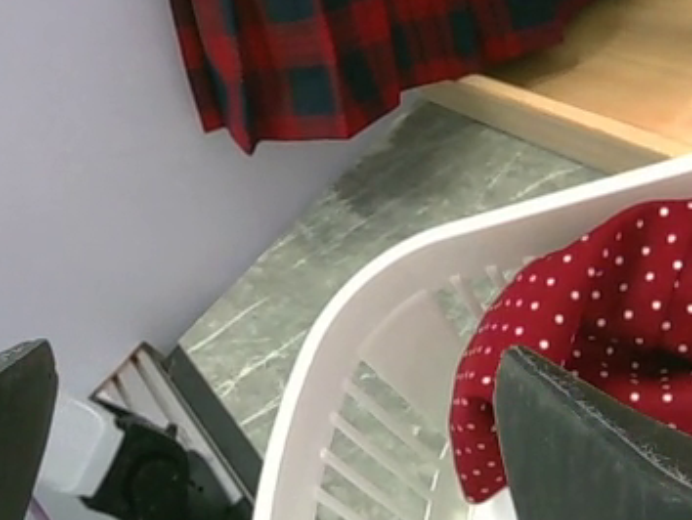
Let me know the depth of point (x=409, y=464). Measure in inches. 19.3 in
Could you estimate how much farther point (x=145, y=360) is from the camera than point (x=649, y=96)? Measure in inches. 6.5 in
Can you tell if point (x=605, y=12) is more than 40 in away from the camera? (yes/no) no
I need the actual distance from point (x=649, y=96) to point (x=368, y=470), not the on-screen one. Measure in inches. 15.5 in
If I drew a straight line from point (x=605, y=12) to point (x=409, y=464), how long would it be? Measure in inches. 19.6 in
Estimate the distance from the camera to point (x=491, y=296). Measure in inches. 17.8 in
Is point (x=147, y=104) nearer to the camera than point (x=368, y=470), or the other way round? point (x=368, y=470)
